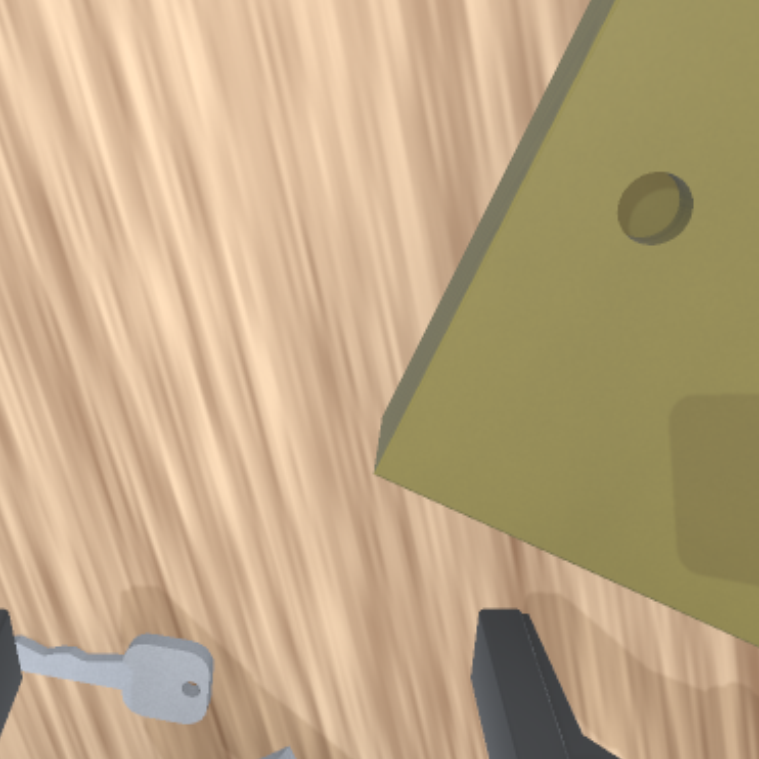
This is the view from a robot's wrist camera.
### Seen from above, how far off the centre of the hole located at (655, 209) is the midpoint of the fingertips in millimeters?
94 mm.

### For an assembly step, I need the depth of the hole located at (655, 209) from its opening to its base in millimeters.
7 mm.

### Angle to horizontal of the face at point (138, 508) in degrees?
0 degrees.

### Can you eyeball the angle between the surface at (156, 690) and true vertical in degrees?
90 degrees.

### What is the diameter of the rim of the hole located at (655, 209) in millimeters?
10 mm.

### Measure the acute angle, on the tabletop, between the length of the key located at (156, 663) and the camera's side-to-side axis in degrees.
8 degrees.

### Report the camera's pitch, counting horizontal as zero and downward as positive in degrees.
71 degrees.

